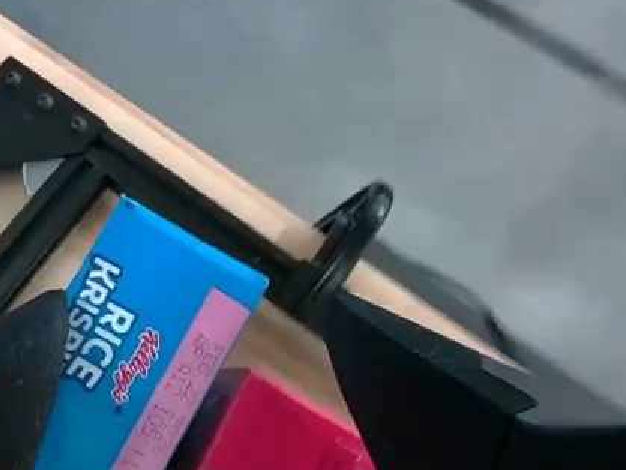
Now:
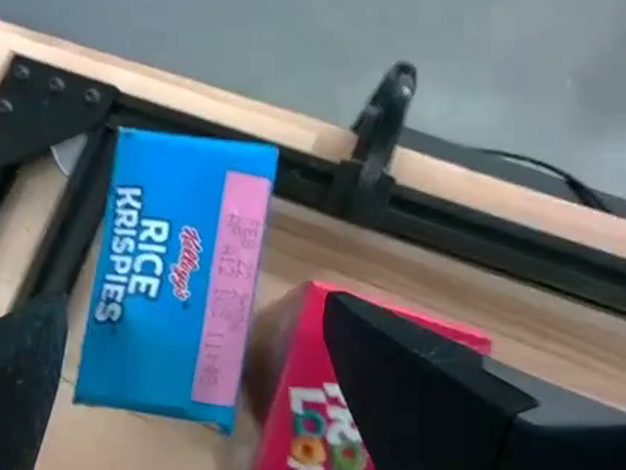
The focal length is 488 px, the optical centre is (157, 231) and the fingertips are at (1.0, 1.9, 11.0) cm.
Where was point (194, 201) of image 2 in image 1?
[167, 305]
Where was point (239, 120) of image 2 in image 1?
[212, 187]
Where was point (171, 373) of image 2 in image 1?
out of view
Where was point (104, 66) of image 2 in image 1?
[94, 94]
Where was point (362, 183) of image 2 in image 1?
[318, 289]
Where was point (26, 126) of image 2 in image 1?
[2, 134]
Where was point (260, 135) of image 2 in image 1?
[229, 209]
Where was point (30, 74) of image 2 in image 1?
[21, 83]
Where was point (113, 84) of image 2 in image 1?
[101, 117]
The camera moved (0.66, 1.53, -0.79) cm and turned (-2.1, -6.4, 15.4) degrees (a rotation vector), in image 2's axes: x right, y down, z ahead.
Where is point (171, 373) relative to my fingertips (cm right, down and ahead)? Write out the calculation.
Match in image 1: out of view, so can't triangulate
Depth: about 11.0 cm
Right of the camera = (x - centre x) * depth / focal length = (171 - 157) * 11.0 / 488 = 0.3 cm
Down from the camera = (y - centre y) * depth / focal length = (373 - 231) * 11.0 / 488 = 3.2 cm
From the fingertips = (right, down, depth) - fingertips = (0.3, 3.2, 11.0) - (1.0, 1.9, 11.0) = (-0.7, 1.3, 0.0) cm
Between the fingers? maybe
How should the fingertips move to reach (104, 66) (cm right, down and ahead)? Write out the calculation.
Match in image 1: (94, 94)
Lens distortion: small
With the camera's turn undone = (94, 94) rotated by (2.1, 6.4, -15.4) degrees = (112, 91)
Shift in y = 91 - 66 = 25 px
Pixels from centre = 91 - 231 = -140 px
Depth = (focal length * move down - pixels from centre * move ahead) / shift = (488 * 1.53 - (-140) * (-0.79)) / 25 = (746.64 - 110.6) / 25 = 636.04 / 25 = 25.4 cm
Right of the camera = (x - centre x) * depth / focal length = (104 - 157) * 25.4 / 488 = -2.8 cm
Down from the camera = (y - centre y) * depth / focal length = (66 - 231) * 25.4 / 488 = -8.6 cm
From the fingertips = (right, down, depth) - fingertips = (-2.8, -8.6, 25.4) - (1.0, 1.9, 11.0) = (-3.8, -10.5, 14.4) cm
Between the fingers? no
